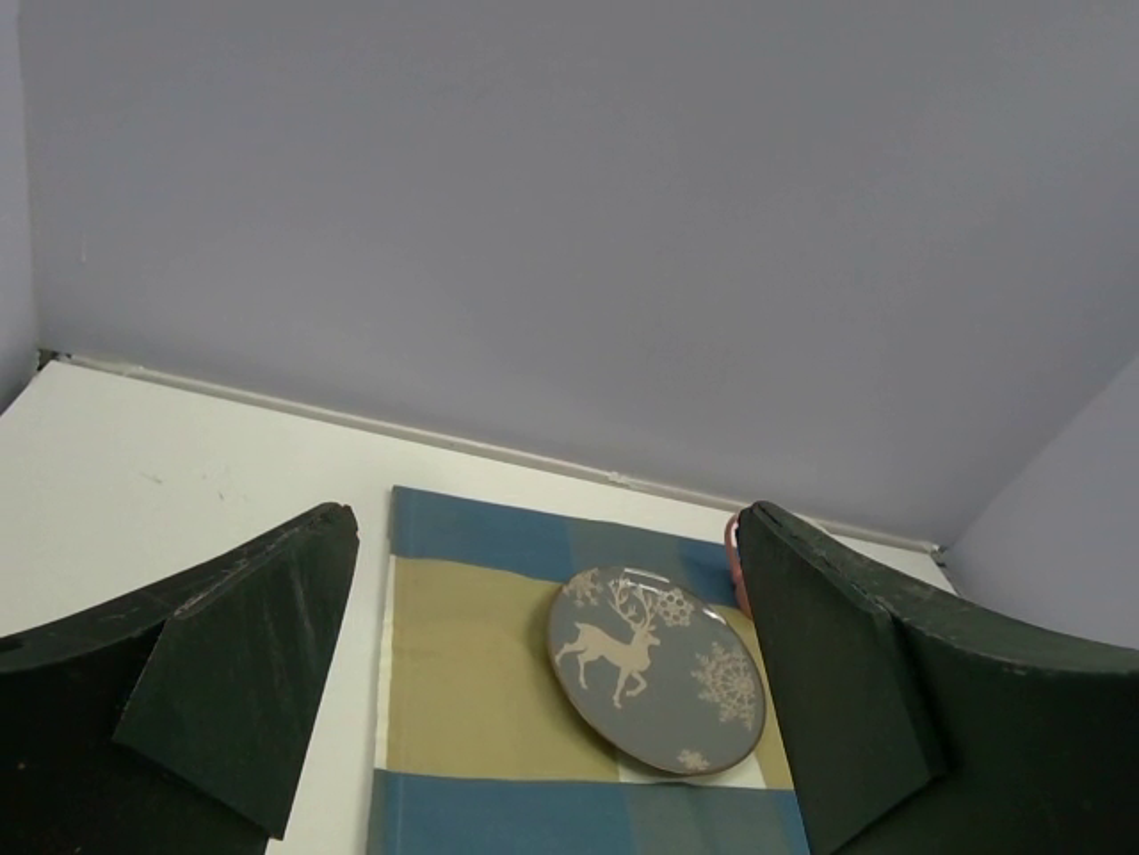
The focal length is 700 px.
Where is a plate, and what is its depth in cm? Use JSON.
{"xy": [654, 668], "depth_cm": 61.8}
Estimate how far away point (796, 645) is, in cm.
11.6
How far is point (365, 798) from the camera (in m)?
0.443
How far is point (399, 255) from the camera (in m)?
0.665
